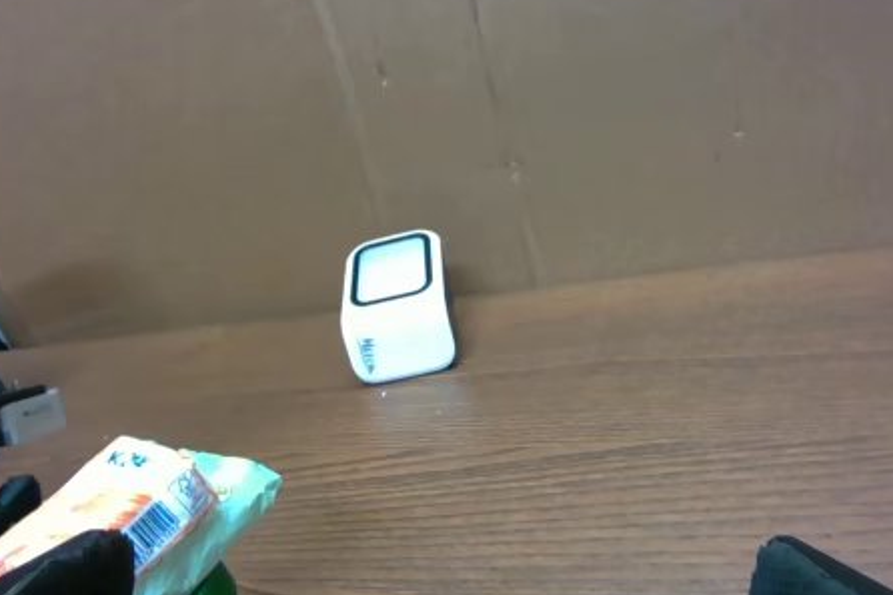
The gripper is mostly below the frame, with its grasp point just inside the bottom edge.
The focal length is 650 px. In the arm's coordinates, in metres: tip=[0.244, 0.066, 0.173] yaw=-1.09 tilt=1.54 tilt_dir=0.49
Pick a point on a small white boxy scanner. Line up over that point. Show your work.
Small white boxy scanner: pixel (395, 317)
Going straight down, the gripper lands: below the picture
Error right in the picture ~ -0.082 m
Error up in the picture ~ 0.409 m
Picture right, in the arm's axes = (cos(yaw), sin(yaw)) = (cos(-1.09), sin(-1.09)) = (0.462, -0.887)
Picture up, in the arm's axes = (-sin(yaw), cos(yaw)) = (0.887, 0.462)
Move = error right * picture right + error up * picture up = -0.082 * (0.462, -0.887) + 0.409 * (0.887, 0.462) = (0.325, 0.262) m
Goal = tip + move = (0.244, 0.066) + (0.325, 0.262) = (0.569, 0.328) m
Length of the move = sqrt(0.325**2 + 0.262**2) = 0.417 m
Lined up to begin with (within 0.02 m)? 0.417 >= 0.02, so no
